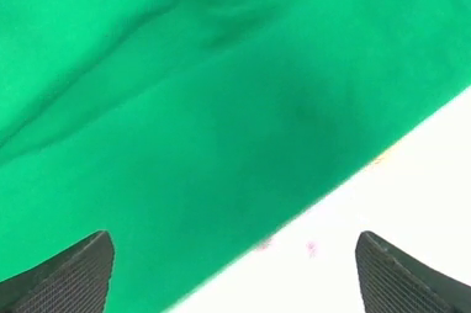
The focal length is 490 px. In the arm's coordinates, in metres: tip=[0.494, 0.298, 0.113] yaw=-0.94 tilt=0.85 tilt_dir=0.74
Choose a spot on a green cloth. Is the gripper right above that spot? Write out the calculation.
Green cloth: at (158, 63)
Going straight down, the gripper lands at: (258, 214)
Error right in the picture ≈ -0.049 m
Error up in the picture ≈ 0.074 m
Picture right, in the arm's axes = (cos(yaw), sin(yaw)) = (cos(-0.94), sin(-0.94)) = (0.590, -0.808)
Picture up, in the arm's axes = (-sin(yaw), cos(yaw)) = (0.808, 0.590)
Move = error right · picture right + error up · picture up = -0.049 · (0.590, -0.808) + 0.074 · (0.808, 0.590) = (0.031, 0.083) m
Goal = tip + move = (0.494, 0.298) + (0.031, 0.083) = (0.525, 0.381) m
Distance to move = √(0.031² + 0.083²) = 0.089 m
Lined up (within 0.02 m)? 0.089 ≥ 0.02, so no
